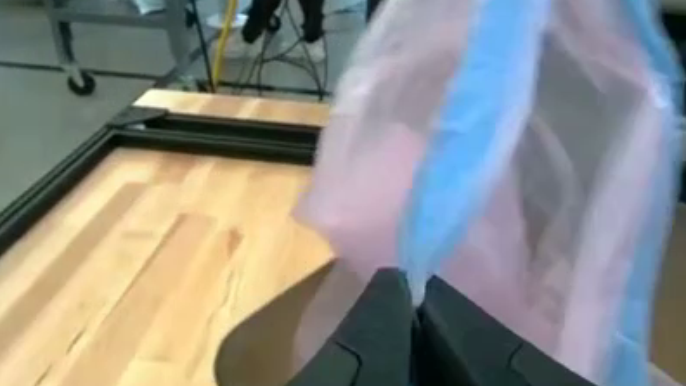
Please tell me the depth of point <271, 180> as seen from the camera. I'd say 0.684 m.
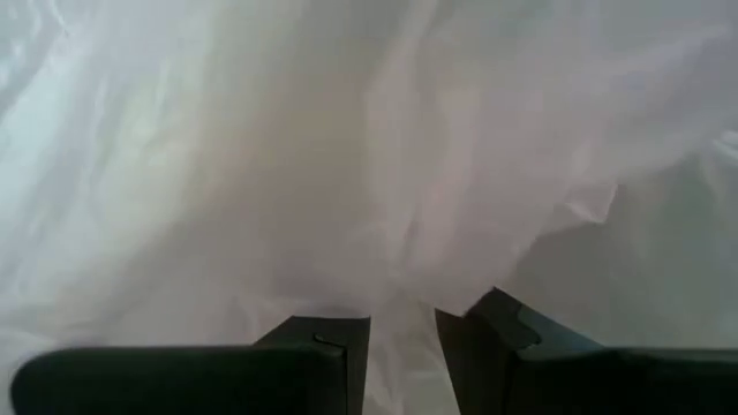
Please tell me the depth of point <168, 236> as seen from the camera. I'd say 0.143 m.
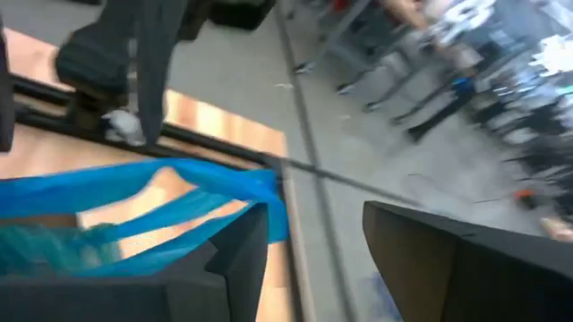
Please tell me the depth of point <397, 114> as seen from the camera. I'd say 3.753 m.
